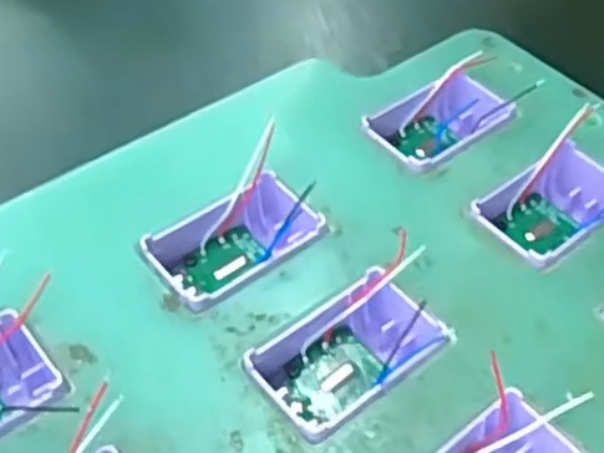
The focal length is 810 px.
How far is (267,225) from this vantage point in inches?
6.68

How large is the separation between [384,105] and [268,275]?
55mm

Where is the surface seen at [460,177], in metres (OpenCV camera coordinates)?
(0.032, -0.010, 0.165)

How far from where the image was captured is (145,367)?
13.4 centimetres

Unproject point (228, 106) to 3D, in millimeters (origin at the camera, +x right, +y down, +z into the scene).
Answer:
(-16, -26, 179)

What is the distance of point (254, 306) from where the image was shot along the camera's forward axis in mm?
143

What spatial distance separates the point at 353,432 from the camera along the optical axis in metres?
0.127

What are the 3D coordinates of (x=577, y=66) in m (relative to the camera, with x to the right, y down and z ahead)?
(0.105, -0.061, 0.306)

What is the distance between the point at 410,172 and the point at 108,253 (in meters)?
0.062

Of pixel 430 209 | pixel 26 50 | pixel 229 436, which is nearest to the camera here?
pixel 229 436

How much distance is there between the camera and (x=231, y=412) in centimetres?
12.9

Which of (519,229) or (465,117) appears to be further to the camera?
(465,117)

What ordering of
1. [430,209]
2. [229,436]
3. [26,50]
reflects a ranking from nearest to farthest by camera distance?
[229,436], [430,209], [26,50]

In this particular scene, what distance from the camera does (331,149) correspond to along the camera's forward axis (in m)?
0.172

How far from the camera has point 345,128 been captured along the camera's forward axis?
0.176 meters

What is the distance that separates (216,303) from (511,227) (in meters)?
0.065

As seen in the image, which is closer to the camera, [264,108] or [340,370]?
[340,370]

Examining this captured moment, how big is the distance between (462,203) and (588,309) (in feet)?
0.105

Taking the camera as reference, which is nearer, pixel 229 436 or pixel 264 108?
pixel 229 436

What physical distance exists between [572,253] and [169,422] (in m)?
0.080

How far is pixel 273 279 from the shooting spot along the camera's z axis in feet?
0.481

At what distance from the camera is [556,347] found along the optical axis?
5.48 inches

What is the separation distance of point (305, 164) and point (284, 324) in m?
0.041
